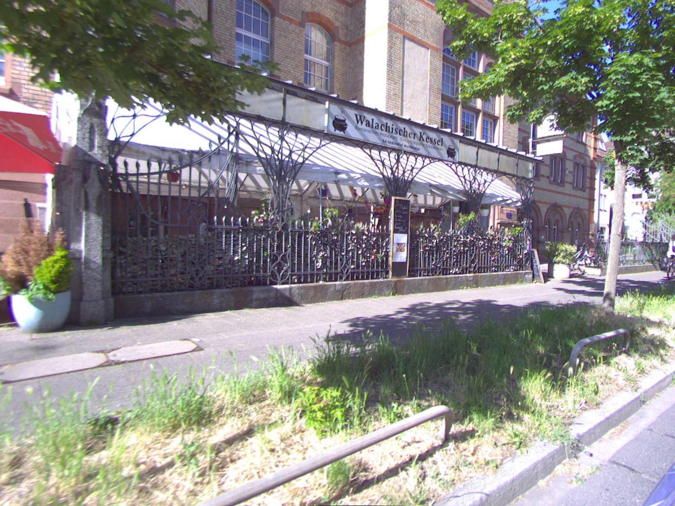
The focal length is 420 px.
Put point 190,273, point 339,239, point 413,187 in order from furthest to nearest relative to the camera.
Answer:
point 413,187
point 339,239
point 190,273

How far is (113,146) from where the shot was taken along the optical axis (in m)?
5.74

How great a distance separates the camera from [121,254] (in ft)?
19.1

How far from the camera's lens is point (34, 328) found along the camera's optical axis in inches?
190

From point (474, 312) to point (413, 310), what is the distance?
1052mm

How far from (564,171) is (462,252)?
67.5ft

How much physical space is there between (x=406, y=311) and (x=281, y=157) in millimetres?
3276

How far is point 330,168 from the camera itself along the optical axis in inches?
315

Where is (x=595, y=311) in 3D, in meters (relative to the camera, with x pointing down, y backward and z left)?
(0.89, -6.45, -4.10)

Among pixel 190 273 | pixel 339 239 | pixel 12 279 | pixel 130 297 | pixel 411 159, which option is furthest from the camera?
pixel 411 159

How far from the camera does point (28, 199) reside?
508 centimetres

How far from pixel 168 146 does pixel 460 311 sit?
5178 mm

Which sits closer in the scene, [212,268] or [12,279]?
[12,279]

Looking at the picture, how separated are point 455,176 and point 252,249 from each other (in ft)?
22.5

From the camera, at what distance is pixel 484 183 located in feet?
36.6

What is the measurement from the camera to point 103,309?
17.5 ft

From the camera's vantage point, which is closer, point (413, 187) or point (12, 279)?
point (12, 279)

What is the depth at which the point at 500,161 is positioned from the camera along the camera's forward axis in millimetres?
11380

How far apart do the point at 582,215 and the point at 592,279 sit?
18079 millimetres

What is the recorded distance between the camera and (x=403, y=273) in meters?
9.02

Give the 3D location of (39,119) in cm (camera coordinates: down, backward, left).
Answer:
(-154, -519, 356)

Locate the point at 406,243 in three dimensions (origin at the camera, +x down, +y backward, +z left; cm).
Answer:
(-21, -913, -151)

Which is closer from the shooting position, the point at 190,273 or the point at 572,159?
the point at 190,273
